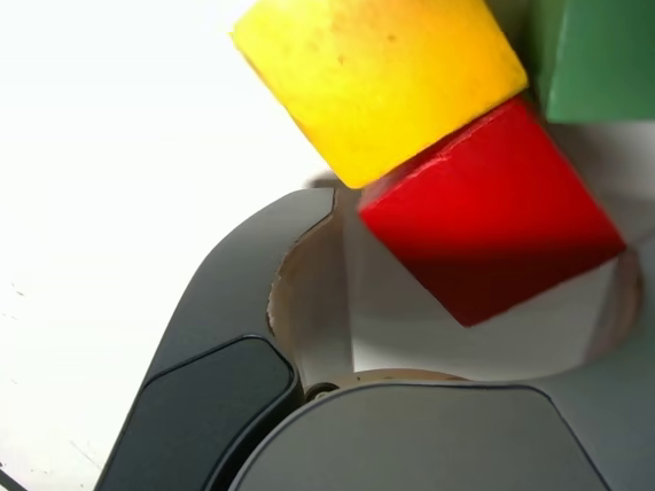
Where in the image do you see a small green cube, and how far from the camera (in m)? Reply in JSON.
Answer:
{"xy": [625, 37], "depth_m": 0.068}

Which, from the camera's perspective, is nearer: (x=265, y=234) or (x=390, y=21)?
(x=390, y=21)

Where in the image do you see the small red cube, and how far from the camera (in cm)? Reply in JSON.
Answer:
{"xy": [485, 226], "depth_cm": 9.7}

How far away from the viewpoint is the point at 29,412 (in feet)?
0.869

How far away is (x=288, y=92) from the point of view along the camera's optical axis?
8.9 cm

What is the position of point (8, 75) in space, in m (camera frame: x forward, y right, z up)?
(0.146, -0.104, 0.056)

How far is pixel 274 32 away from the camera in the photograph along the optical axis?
84 mm

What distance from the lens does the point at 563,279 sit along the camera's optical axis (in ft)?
0.327

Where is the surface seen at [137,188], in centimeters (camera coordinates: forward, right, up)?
(15.8, -6.7, 2.0)

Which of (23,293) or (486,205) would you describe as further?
(23,293)

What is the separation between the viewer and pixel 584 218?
0.091 meters

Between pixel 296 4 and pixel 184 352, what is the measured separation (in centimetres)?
6.5

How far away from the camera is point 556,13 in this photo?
73 millimetres

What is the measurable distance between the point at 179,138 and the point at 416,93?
0.287 ft

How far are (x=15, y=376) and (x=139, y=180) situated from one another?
16.7 centimetres

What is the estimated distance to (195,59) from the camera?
0.128 metres

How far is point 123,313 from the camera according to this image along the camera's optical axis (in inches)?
7.74

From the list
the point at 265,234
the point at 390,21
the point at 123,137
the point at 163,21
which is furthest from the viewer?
the point at 123,137

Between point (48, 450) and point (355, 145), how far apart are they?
0.304 m

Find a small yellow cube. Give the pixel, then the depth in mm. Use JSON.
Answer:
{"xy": [380, 60], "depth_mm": 83}
